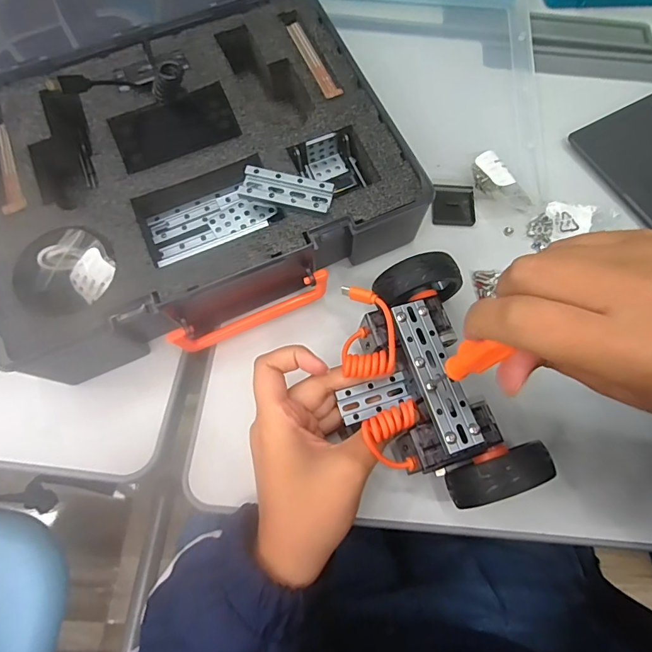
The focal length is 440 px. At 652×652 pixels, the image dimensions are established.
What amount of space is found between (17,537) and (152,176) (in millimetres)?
492

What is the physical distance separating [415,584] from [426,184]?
356 millimetres

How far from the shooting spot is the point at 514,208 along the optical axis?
376mm

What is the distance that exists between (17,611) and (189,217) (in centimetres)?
50.6

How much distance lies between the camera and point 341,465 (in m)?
0.259

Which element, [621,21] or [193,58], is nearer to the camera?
[193,58]

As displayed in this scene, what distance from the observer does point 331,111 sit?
1.072 feet

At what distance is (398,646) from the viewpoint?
38.7 centimetres

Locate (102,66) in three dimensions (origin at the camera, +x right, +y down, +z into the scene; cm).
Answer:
(-17.5, -20.6, 34.6)

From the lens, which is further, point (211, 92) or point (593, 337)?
point (211, 92)

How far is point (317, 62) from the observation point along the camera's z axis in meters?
0.353

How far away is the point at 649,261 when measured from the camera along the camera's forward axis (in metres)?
0.147

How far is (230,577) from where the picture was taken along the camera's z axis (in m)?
0.263

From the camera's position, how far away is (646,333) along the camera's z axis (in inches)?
5.37

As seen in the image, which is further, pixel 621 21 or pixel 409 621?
pixel 621 21

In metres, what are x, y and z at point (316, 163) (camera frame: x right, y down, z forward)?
(-0.007, -0.129, 0.339)

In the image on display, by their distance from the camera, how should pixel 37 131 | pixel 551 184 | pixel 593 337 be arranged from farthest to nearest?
pixel 551 184
pixel 37 131
pixel 593 337

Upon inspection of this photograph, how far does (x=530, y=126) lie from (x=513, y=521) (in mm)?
350

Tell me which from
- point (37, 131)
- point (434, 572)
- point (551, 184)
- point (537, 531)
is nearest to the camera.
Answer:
point (537, 531)

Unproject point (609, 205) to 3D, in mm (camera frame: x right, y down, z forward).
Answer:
(254, -109, 371)

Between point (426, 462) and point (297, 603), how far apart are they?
103mm

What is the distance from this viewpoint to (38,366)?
11.86 inches

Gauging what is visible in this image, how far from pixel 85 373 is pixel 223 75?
24.8cm
